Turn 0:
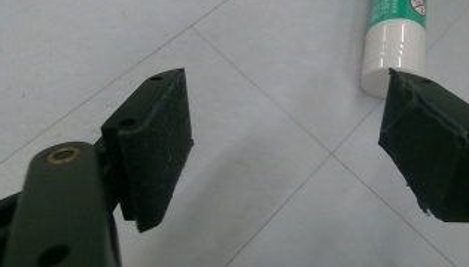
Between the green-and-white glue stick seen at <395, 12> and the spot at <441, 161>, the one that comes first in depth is the spot at <441, 161>.
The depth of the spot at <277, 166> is 0.136 m.
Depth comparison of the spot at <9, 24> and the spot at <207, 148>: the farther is the spot at <9, 24>.
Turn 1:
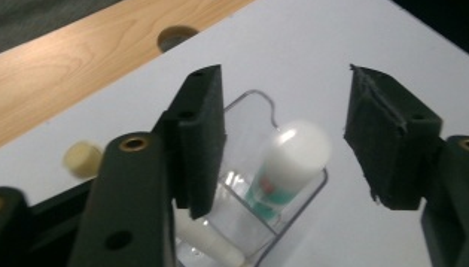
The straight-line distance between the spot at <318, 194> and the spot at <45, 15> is 1.226 m.
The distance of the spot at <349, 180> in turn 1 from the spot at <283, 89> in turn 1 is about 0.102 m.
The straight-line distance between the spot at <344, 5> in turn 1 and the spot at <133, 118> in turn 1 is 0.284 m.
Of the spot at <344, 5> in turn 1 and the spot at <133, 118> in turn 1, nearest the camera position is the spot at <133, 118> in turn 1.
